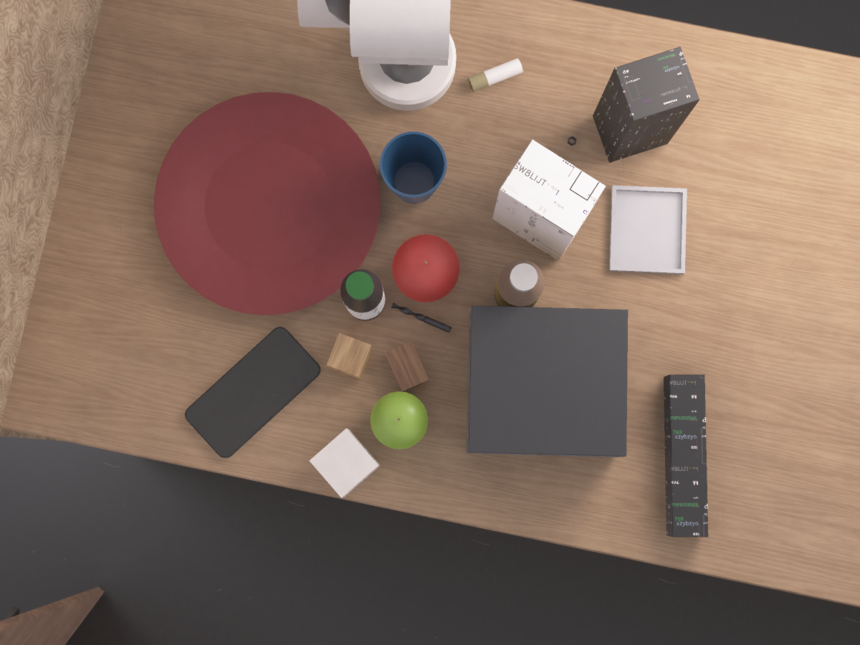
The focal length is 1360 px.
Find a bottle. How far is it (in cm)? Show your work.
Pixel: (362, 294)
Opposite edges: (343, 301), (382, 288)
Size in pixels = √((382 − 343)² + (301 − 288)²) = 41 px
True size ≈ 4.5 cm
Depth = focal length × true size ÷ size in pixels = 1360 × 4.5 ÷ 41 = 149.3 cm
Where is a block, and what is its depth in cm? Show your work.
Pixel: (406, 366)
Opposite edges: (398, 346), (415, 386)
Size in pixels = √((415 − 398)² + (386 − 346)²) = 43 px
True size ≈ 5.1 cm
Depth = focal length × true size ÷ size in pixels = 1360 × 5.1 ÷ 43 = 161.3 cm
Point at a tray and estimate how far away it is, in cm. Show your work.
Pixel: (648, 229)
Opposite edges: (646, 272), (649, 187)
Size in pixels = √((649 − 646)² + (272 − 187)²) = 85 px
True size ≈ 10.3 cm
Depth = focal length × true size ÷ size in pixels = 1360 × 10.3 ÷ 85 = 164.8 cm
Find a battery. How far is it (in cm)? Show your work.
Pixel: (495, 74)
Opposite edges: (469, 85), (521, 64)
Size in pixels = √((521 − 469)² + (85 − 64)²) = 56 px
True size ≈ 6.7 cm
Depth = focal length × true size ÷ size in pixels = 1360 × 6.7 ÷ 56 = 162.7 cm
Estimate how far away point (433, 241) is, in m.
1.564
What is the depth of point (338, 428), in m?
1.604
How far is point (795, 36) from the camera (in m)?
2.430
